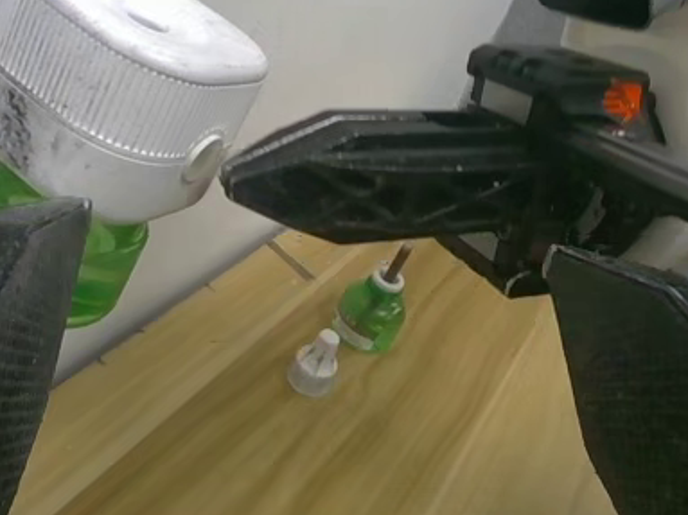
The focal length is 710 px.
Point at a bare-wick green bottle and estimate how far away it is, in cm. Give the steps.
Location: (372, 307)
Edge pixels: (348, 285), (404, 304)
Apparent size = √((404 − 348)² + (304 − 285)²) = 59 px
Physical size ≈ 3.9 cm
Distance from the camera = focal length × physical size ÷ apparent size = 710 × 3.9 ÷ 59 = 46.9 cm
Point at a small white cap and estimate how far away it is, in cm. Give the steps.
Location: (315, 361)
Edge pixels: (309, 396), (316, 335)
Apparent size = √((316 − 309)² + (396 − 335)²) = 61 px
Physical size ≈ 3.7 cm
Distance from the camera = focal length × physical size ÷ apparent size = 710 × 3.7 ÷ 61 = 43.1 cm
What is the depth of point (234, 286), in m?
0.47
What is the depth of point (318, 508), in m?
0.35
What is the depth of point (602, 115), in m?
0.17
